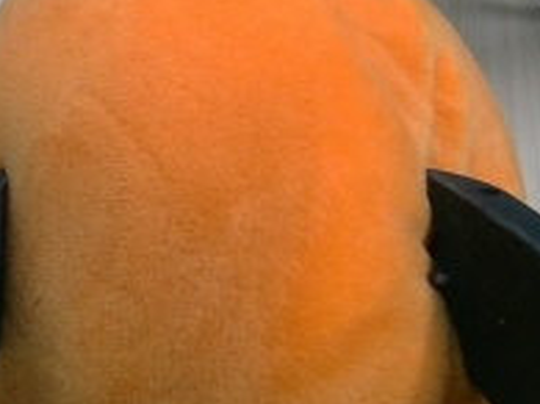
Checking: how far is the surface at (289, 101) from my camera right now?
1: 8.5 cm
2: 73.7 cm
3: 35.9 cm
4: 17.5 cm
1
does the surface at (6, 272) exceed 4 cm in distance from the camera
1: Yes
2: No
1
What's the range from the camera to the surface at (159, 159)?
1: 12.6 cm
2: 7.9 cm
2
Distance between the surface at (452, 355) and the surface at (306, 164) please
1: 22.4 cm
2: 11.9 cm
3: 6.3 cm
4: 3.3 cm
4
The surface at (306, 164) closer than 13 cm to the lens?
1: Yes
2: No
1
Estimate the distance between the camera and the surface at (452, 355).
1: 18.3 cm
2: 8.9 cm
2
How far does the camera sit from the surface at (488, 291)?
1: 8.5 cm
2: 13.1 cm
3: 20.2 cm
1
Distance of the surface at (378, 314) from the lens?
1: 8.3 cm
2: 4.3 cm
1
